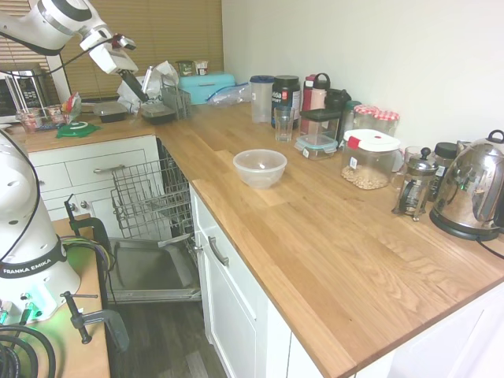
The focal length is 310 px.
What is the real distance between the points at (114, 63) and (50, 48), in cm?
16.5
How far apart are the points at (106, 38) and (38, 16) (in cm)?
15.3
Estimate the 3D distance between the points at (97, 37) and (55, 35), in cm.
9.7
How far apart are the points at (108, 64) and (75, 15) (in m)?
0.129
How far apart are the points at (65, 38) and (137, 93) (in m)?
0.216
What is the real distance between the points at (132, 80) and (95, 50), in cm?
12.4
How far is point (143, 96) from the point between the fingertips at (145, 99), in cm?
1.4
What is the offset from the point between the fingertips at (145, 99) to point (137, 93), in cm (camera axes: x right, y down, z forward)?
-1.7, -1.4, -1.8
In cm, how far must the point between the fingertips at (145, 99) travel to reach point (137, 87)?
4.1
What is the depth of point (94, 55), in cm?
81.4
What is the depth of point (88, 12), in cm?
80.4
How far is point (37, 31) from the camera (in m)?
0.770
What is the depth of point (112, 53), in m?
0.868
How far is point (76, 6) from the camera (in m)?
0.767
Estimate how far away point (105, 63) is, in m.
0.817
